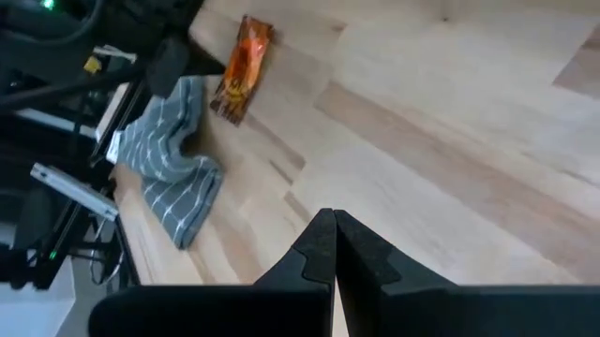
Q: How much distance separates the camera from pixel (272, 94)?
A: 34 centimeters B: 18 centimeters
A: A
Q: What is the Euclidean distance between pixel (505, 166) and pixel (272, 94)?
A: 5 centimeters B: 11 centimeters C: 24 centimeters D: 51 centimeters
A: C
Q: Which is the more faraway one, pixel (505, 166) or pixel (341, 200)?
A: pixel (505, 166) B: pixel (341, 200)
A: B
